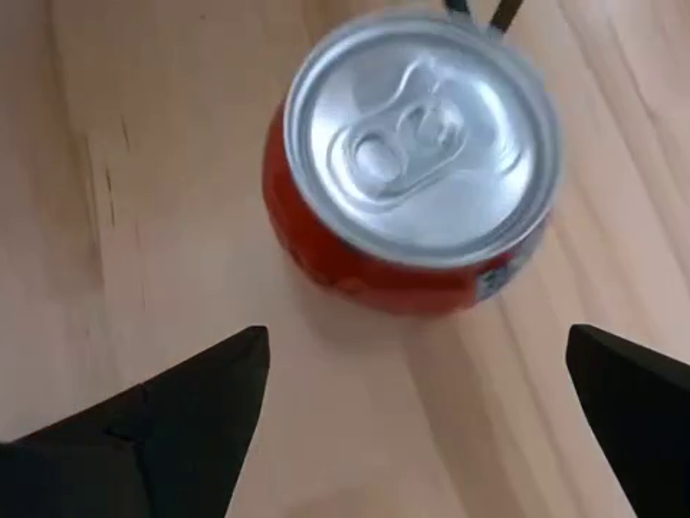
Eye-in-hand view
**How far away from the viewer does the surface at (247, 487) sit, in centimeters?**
17.9 cm

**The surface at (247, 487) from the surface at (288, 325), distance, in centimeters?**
6.3 cm

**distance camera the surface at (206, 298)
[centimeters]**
19.6 cm

